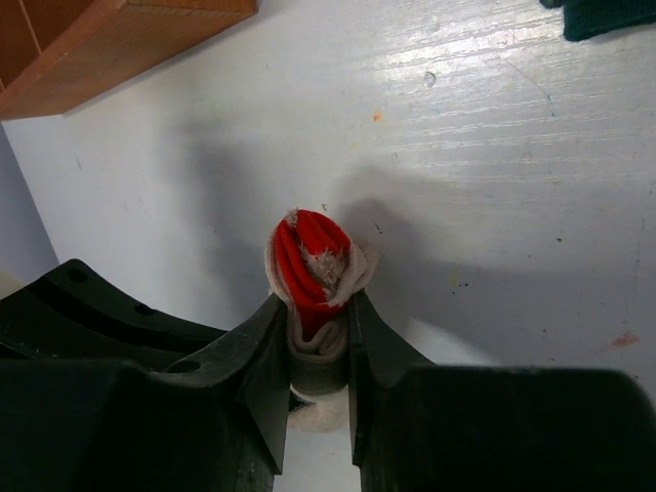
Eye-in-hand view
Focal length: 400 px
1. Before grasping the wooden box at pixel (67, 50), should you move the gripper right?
nope
